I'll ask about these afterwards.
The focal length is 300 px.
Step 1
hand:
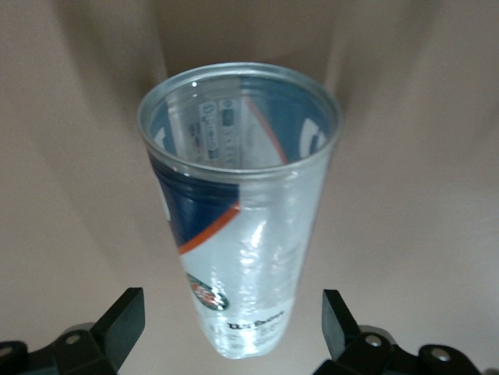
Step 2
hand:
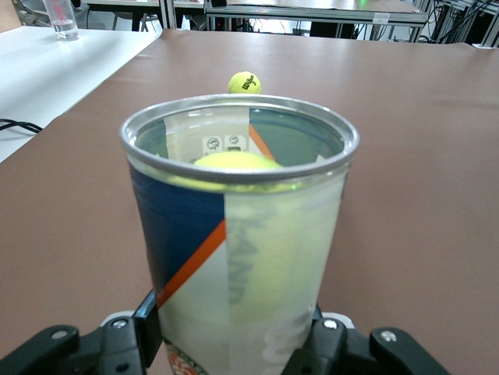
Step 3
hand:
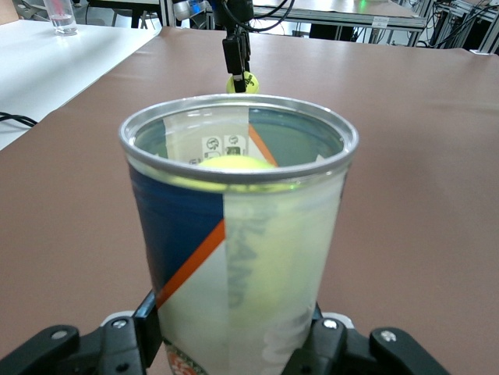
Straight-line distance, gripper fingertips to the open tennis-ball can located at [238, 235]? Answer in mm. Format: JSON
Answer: {"estimate_mm": 95}
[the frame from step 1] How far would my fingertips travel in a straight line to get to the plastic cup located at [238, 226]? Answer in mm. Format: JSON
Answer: {"estimate_mm": 76}
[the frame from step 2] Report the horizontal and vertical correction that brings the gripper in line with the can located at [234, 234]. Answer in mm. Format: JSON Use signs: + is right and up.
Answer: {"right_mm": 6, "up_mm": 57}
